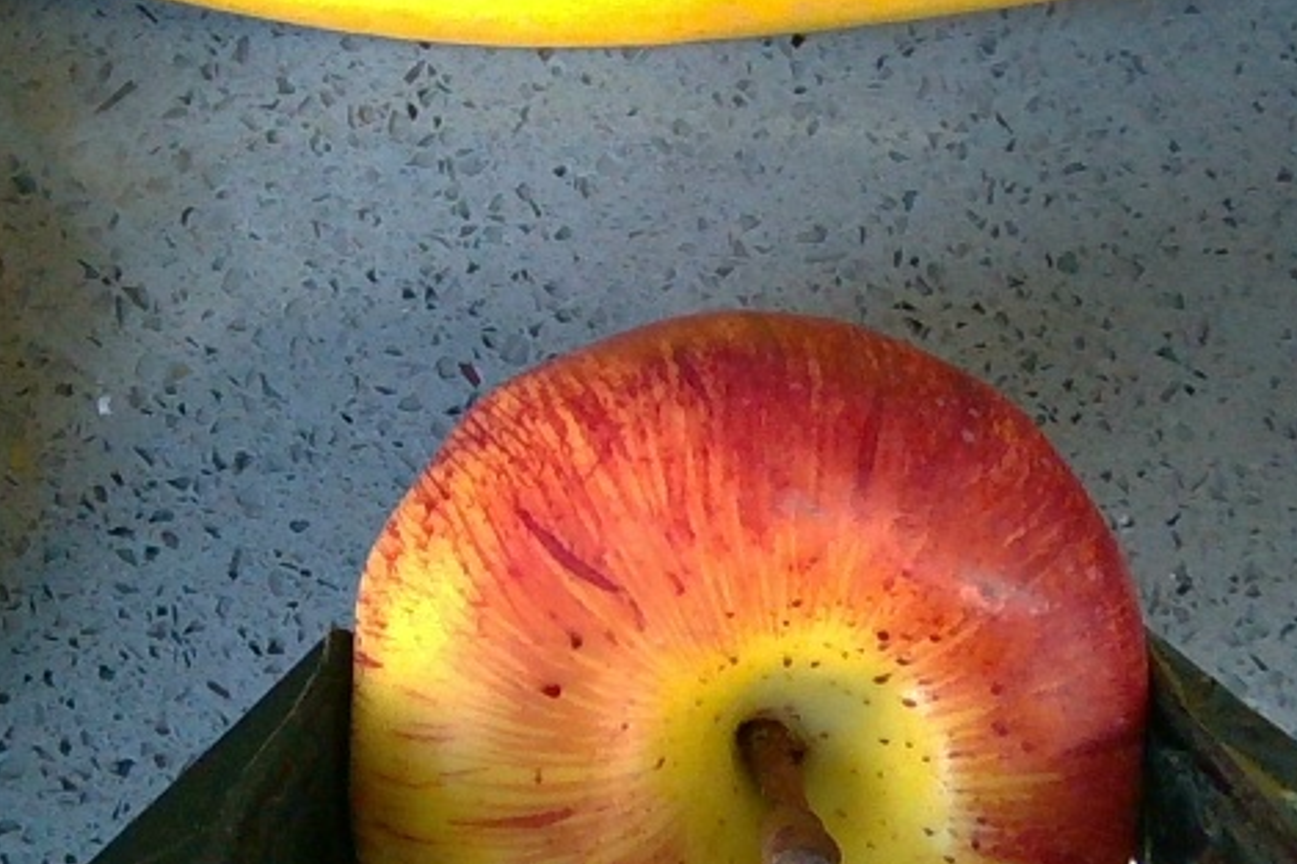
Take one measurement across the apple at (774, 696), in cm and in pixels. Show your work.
Actual size: about 6.0 cm
Endpoints: (357, 696), (1143, 696)
Size in the image = 1143 - 357 = 786 px
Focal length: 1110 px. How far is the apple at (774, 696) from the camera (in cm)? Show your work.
Distance from the camera = focal length * actual size / size in the image = 1110 * 6.0 / 786 = 8.5 cm
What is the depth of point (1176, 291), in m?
0.162
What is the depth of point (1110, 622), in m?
0.085
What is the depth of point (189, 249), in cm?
14.3
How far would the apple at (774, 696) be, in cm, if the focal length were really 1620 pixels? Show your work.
Distance from the camera = focal length * actual size / size in the image = 1620 * 6.0 / 786 = 12.4 cm
